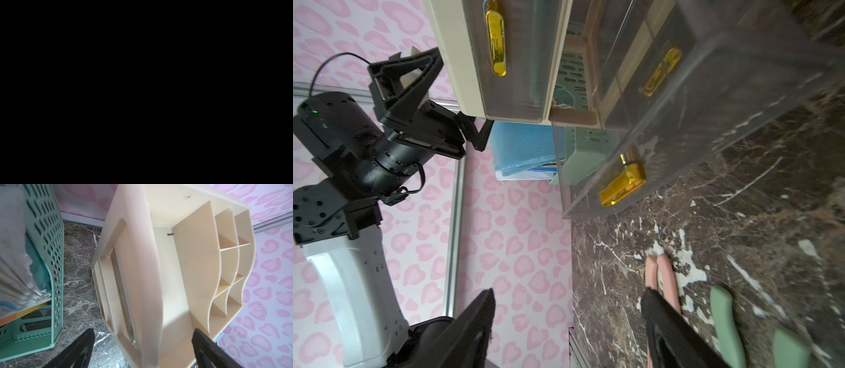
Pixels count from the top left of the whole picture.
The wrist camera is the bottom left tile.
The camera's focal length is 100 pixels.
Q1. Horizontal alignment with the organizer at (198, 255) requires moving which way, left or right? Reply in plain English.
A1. Right!

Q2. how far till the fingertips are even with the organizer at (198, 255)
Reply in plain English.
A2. 5.0 cm or so.

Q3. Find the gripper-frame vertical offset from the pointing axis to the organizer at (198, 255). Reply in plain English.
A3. Approximately 5.5 cm up.

